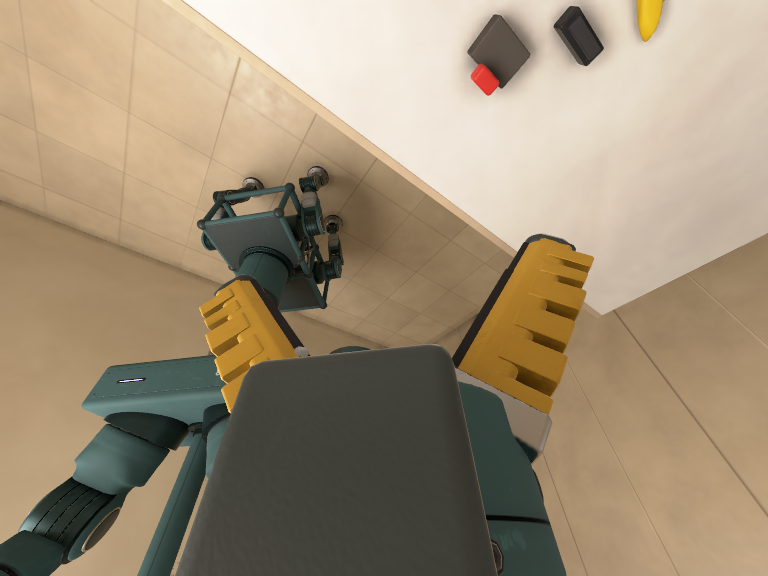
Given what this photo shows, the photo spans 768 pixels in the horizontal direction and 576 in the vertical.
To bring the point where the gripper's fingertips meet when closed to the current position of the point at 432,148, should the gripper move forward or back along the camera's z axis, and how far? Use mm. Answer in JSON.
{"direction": "forward", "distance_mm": 395}

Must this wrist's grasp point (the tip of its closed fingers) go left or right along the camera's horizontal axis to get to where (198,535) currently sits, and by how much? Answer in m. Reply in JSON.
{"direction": "left", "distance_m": 0.021}

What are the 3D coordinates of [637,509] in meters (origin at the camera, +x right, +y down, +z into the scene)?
(0.945, 0.825, 1.055)

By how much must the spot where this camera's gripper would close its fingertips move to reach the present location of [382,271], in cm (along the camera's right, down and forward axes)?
(-1.1, -9.9, 163.8)

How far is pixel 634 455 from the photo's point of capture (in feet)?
3.670

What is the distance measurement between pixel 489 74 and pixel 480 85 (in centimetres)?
1.6

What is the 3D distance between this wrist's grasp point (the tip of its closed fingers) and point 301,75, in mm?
472

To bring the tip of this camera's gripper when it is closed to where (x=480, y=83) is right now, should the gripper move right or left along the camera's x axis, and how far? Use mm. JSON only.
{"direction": "right", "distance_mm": 138}

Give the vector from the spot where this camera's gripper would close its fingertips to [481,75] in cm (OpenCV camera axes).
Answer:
(13.7, -29.9, 27.3)

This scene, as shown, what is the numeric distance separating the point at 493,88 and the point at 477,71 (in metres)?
0.033

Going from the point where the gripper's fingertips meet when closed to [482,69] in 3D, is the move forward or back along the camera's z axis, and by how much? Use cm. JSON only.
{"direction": "forward", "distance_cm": 26.9}

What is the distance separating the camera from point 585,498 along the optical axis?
1187 millimetres

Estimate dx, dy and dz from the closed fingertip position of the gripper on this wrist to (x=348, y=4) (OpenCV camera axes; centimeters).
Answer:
(-5.0, -38.4, 25.7)

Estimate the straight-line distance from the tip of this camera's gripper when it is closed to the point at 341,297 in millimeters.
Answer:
1829

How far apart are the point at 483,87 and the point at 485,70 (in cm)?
2.0

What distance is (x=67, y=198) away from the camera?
1376 millimetres

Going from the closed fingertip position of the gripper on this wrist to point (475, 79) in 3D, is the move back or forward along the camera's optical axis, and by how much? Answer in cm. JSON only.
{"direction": "forward", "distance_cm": 27.7}

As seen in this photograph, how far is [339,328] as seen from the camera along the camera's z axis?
219.2 centimetres

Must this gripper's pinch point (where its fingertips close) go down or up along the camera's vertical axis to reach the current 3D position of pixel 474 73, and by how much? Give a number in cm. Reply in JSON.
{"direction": "up", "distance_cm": 30.7}

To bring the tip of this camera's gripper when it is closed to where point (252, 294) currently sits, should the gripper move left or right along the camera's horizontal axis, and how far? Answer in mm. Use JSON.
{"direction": "left", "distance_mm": 55}
